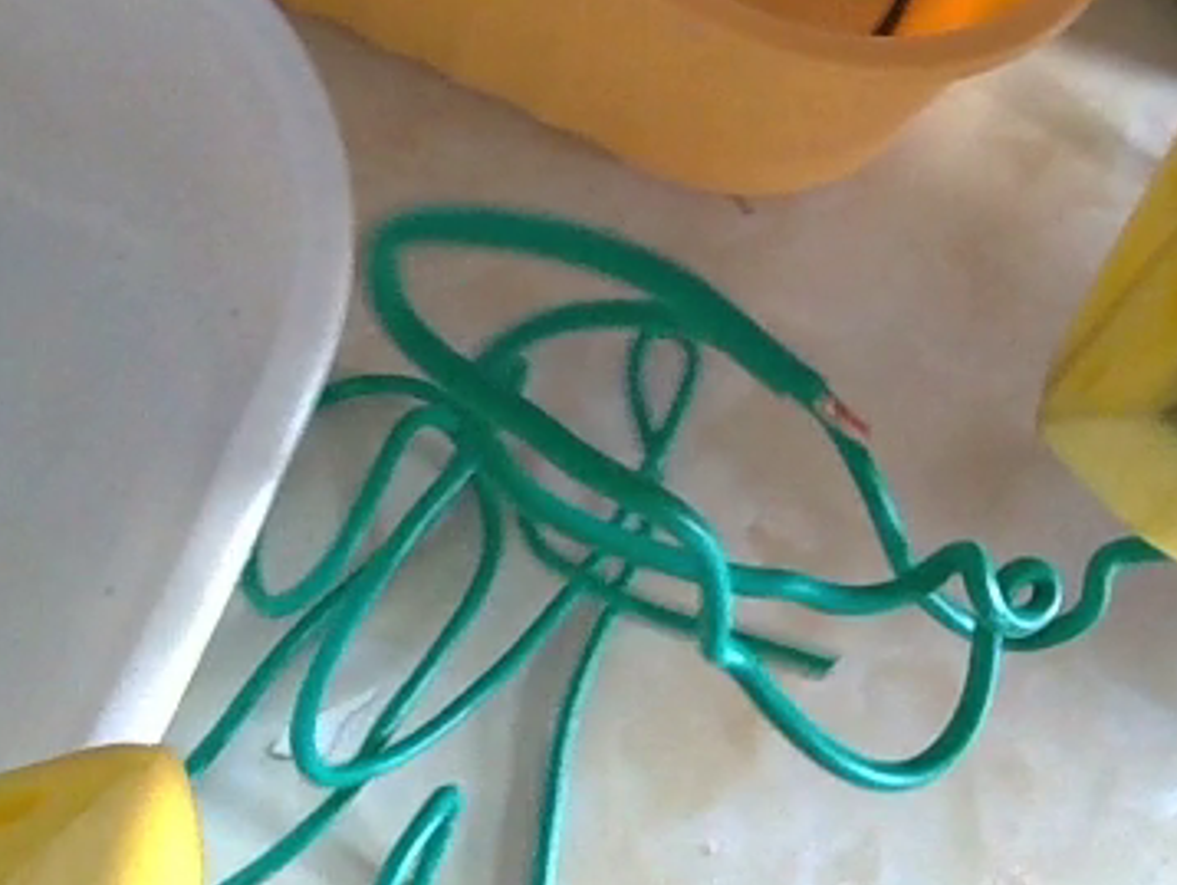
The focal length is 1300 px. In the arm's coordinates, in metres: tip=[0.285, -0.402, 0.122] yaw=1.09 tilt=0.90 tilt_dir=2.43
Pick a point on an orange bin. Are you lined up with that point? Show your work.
Orange bin: at (698, 34)
Where the gripper would land if lowered straight down: (518, 863)
Error right in the image ≈ 0.009 m
Error up in the image ≈ 0.100 m
Image right, in the arm's axes = (cos(yaw), sin(yaw)) = (cos(1.09), sin(1.09)) = (0.462, 0.887)
Image up, in the arm's axes = (-sin(yaw), cos(yaw)) = (-0.887, 0.462)
Move = error right * image right + error up * image up = 0.009 * (0.462, 0.887) + 0.100 * (-0.887, 0.462) = (-0.085, 0.054) m
Target = tip + move = (0.285, -0.402) + (-0.085, 0.054) = (0.200, -0.348) m
Length of the move = sqrt((-0.085)^2 + 0.054^2) = 0.101 m
Lined up (within 0.02 m)? 0.101 >= 0.02, so no
